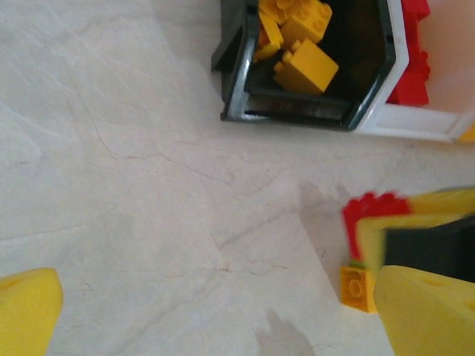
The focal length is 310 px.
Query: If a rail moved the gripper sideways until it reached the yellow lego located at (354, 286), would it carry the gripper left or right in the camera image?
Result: right
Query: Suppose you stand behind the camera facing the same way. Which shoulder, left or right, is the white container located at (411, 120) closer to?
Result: right
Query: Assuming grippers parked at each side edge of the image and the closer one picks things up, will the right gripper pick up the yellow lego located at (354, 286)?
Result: yes
